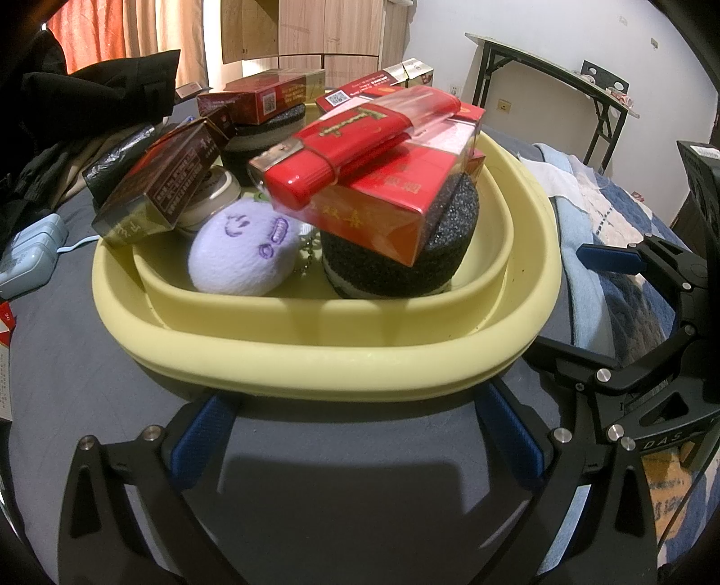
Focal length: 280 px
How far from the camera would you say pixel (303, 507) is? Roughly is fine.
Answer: approx. 9 cm
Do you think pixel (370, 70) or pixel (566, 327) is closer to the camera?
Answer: pixel (566, 327)
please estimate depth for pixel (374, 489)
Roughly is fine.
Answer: approx. 10 cm
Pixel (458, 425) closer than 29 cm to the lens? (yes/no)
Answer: yes
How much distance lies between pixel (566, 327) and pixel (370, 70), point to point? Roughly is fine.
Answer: approx. 169 cm
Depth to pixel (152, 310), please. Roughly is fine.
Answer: approx. 11 cm
